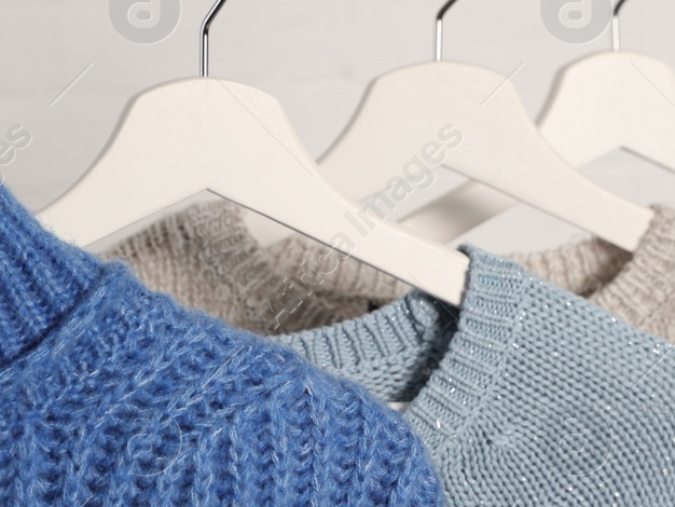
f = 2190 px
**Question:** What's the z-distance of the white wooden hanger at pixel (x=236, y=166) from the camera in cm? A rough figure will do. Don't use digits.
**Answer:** one hundred sixteen centimetres

